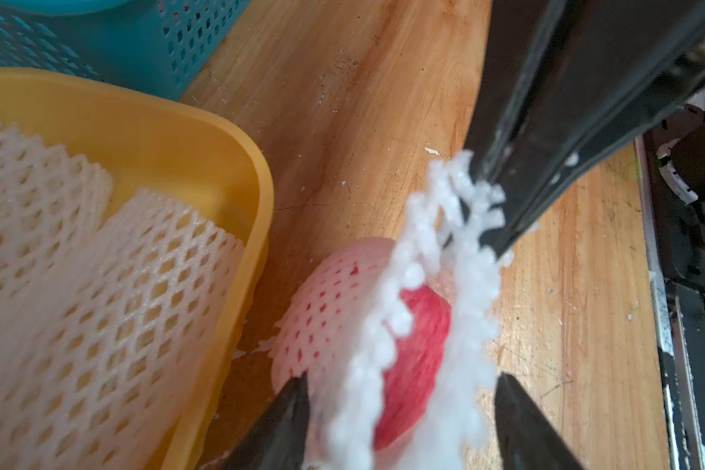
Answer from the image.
(1) Is the teal basket @ (131, 27) located left or right of the gripper in the camera view?
(A) right (B) left
Solution: B
(2) For moving the teal basket @ (131, 27) to the yellow tray @ (168, 147), state the direction in the image: up or down.
(A) up (B) down
Solution: B
(3) quick one: does the yellow tray @ (168, 147) have to move left or right to line up with the gripper?
(A) left (B) right
Solution: B
(4) Is it true that advancing the gripper 0.17 m would make its fingertips overshoot the teal basket @ (131, 27)?
(A) Yes (B) No
Solution: A
